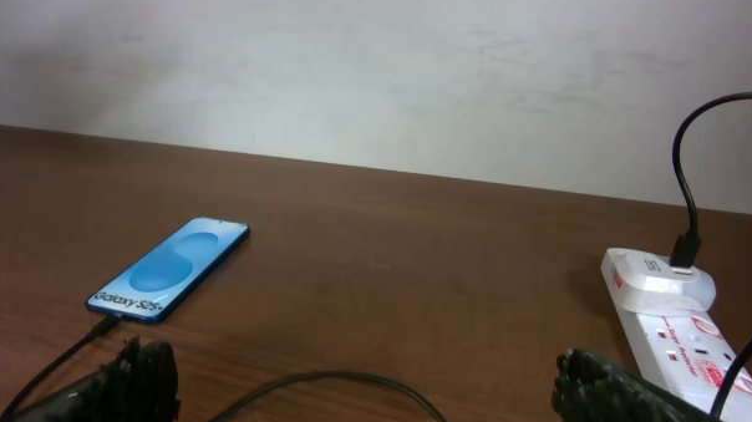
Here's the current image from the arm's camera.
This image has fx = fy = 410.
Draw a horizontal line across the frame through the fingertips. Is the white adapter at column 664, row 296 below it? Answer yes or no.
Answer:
No.
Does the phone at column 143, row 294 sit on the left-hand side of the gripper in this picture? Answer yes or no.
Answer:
Yes.
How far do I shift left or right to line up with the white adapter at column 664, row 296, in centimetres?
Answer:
22.7 cm to the right.
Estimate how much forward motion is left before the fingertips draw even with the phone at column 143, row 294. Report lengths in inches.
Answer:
8.6 in.
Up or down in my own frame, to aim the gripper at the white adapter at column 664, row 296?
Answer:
Down.
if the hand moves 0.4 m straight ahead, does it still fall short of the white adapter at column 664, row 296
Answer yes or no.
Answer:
No.
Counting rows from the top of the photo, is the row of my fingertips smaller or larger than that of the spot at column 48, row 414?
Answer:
Smaller.
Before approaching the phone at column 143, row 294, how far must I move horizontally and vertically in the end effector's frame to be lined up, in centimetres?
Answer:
20.3 cm to the left; 13.7 cm down.
